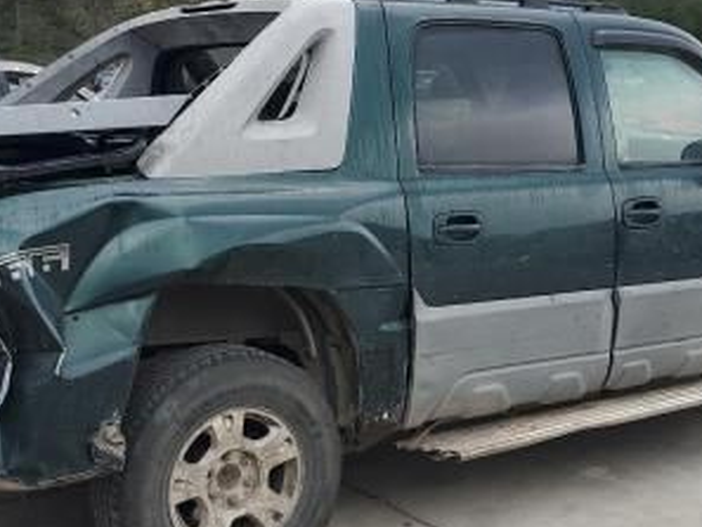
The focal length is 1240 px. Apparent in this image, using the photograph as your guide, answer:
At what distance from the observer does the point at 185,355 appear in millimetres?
3768

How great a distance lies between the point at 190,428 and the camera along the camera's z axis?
12.0ft

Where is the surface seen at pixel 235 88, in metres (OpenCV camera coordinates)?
(-0.36, -0.54, 3.89)

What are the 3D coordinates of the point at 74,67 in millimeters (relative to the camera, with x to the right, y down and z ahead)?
(-1157, -820, 5207)

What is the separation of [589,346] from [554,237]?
1.51 feet

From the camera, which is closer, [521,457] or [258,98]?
[258,98]

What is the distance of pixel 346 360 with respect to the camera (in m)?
4.12

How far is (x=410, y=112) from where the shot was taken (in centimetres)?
422

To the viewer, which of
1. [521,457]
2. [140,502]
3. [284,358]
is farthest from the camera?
[521,457]

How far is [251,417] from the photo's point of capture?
3.85 m

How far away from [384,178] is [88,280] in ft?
3.66

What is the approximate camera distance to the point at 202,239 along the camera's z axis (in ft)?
11.9

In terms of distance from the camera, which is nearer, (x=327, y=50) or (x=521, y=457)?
(x=327, y=50)

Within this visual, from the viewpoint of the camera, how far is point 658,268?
15.6 ft

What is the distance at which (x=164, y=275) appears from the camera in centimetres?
355

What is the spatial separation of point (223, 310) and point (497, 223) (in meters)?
1.01

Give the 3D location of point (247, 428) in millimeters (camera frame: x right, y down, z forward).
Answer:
(-327, 519, 3879)

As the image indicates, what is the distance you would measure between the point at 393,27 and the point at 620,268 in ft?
4.09

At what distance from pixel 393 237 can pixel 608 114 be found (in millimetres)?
1171

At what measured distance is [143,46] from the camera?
16.7 feet

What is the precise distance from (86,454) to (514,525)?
70.3 inches

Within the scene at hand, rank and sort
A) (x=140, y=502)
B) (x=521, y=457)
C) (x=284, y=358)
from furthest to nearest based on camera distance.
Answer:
(x=521, y=457) → (x=284, y=358) → (x=140, y=502)

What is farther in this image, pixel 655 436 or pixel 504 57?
pixel 655 436
